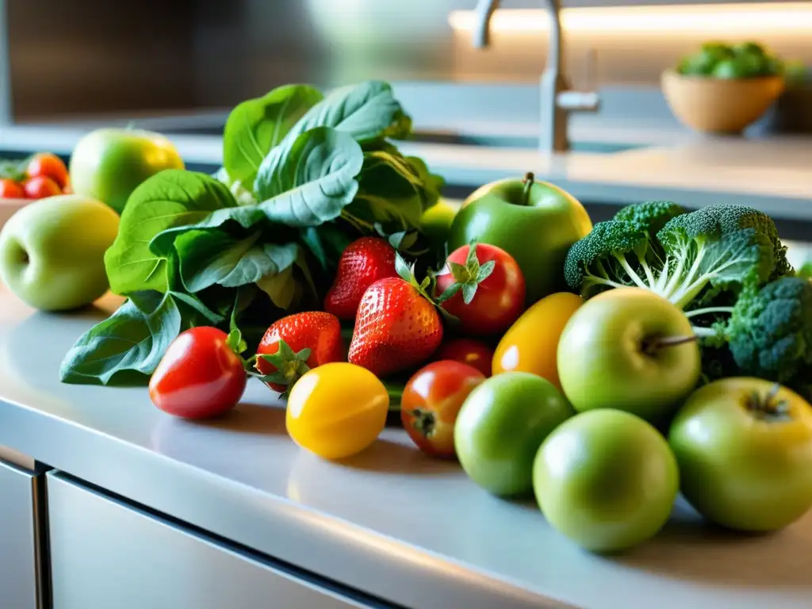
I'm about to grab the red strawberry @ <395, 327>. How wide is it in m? roughly 0.045 m
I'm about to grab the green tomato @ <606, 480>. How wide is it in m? roughly 0.061 m
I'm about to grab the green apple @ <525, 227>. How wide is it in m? roughly 0.070 m
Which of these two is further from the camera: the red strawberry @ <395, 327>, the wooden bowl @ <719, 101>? the wooden bowl
